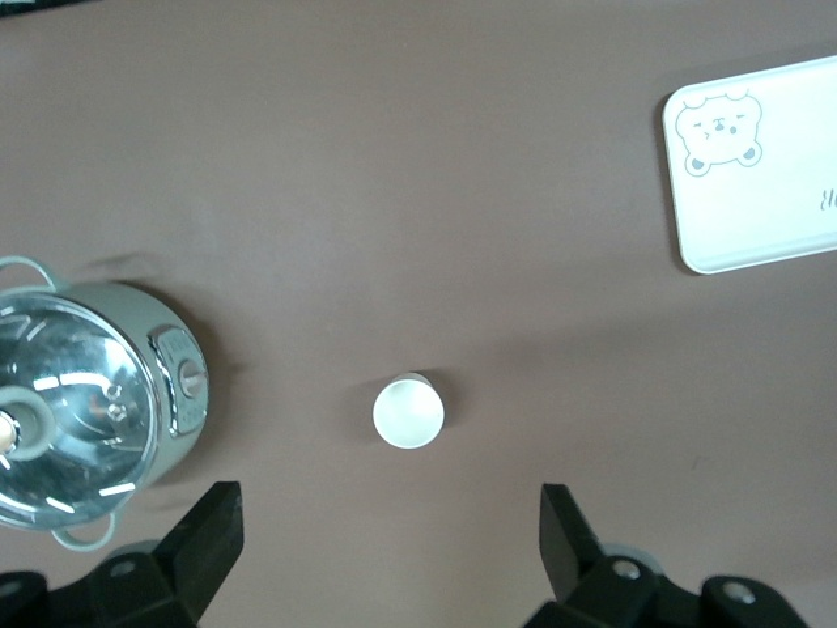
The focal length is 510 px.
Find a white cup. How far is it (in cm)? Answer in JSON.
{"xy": [408, 411], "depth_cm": 55.2}
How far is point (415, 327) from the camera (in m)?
0.626
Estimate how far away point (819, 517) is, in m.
0.657
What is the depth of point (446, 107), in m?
0.596
